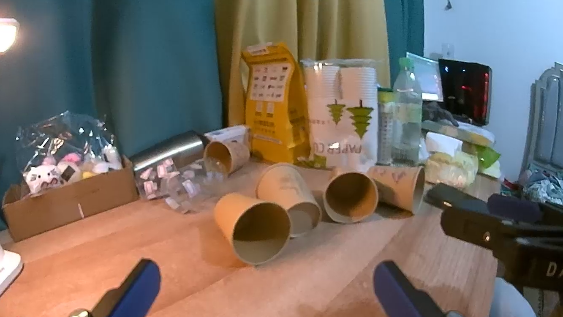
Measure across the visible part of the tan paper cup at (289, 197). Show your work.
True size ≈ 9.8 cm
Opposite edges: (265, 169), (314, 227)
Apparent size = √((314 - 265)² + (227 - 169)²) = 76 px
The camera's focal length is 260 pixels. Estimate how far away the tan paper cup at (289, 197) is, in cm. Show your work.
Depth = focal length × true size / apparent size = 260 × 9.8 / 76 = 33.5 cm
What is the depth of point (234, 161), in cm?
49.2
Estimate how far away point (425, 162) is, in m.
0.431
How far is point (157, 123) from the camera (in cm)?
47.9
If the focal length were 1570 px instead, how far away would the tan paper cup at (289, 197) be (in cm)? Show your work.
Depth = focal length × true size / apparent size = 1570 × 9.8 / 76 = 202.4 cm
